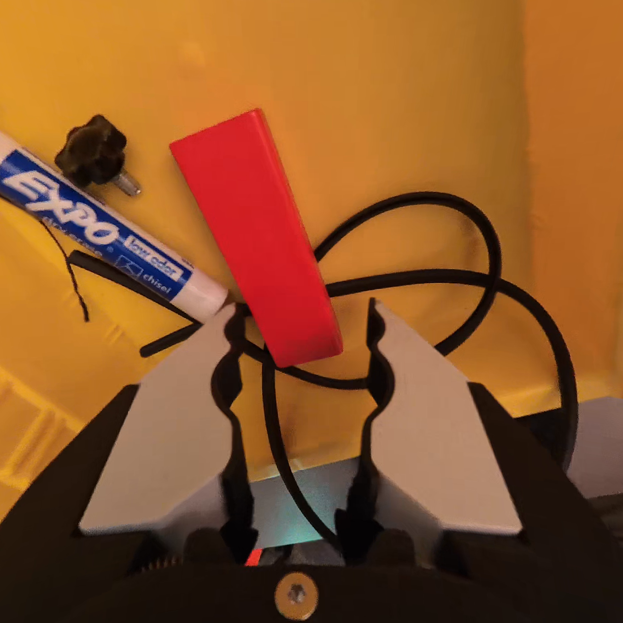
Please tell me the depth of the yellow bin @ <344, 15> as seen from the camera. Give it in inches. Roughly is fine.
approximately 4 inches

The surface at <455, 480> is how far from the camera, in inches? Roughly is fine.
approximately 3 inches

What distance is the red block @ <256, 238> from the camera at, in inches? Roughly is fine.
approximately 5 inches

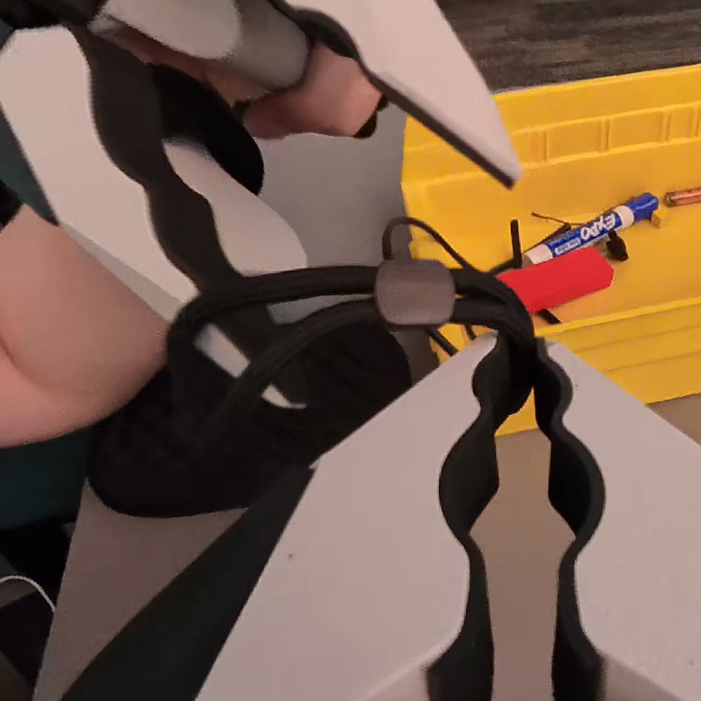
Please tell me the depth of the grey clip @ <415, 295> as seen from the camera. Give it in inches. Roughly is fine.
approximately 5 inches

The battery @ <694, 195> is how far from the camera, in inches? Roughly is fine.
approximately 19 inches

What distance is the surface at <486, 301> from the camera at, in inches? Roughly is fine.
approximately 5 inches

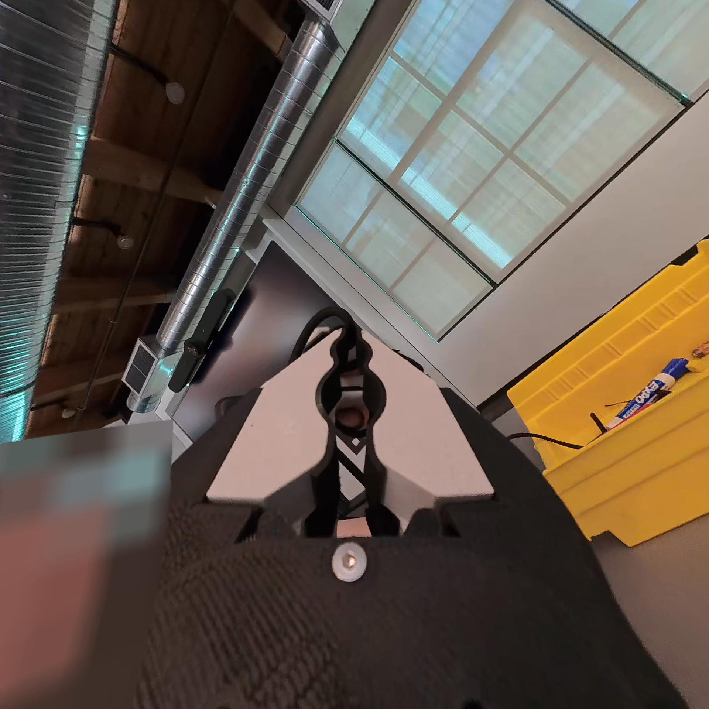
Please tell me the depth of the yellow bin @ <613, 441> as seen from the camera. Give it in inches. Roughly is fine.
approximately 9 inches

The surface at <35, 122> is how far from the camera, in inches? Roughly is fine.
approximately 49 inches

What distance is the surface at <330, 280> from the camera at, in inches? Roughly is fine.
approximately 113 inches

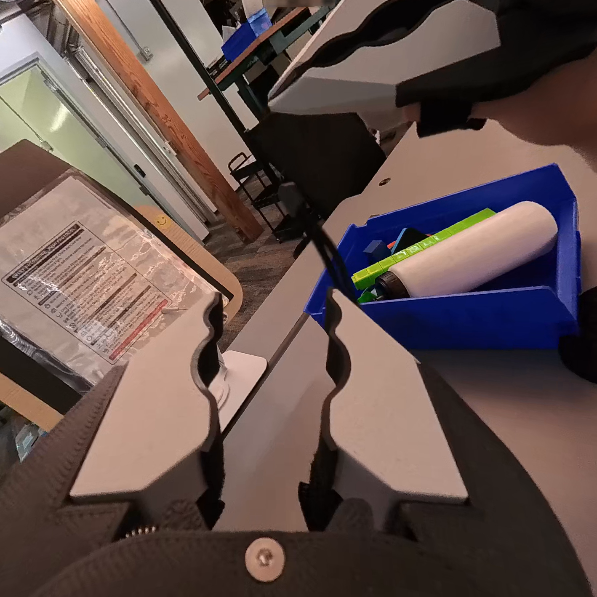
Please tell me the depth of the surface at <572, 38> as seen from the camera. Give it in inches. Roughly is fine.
approximately 6 inches

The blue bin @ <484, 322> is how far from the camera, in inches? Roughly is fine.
approximately 15 inches

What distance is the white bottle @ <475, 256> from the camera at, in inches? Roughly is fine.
approximately 17 inches

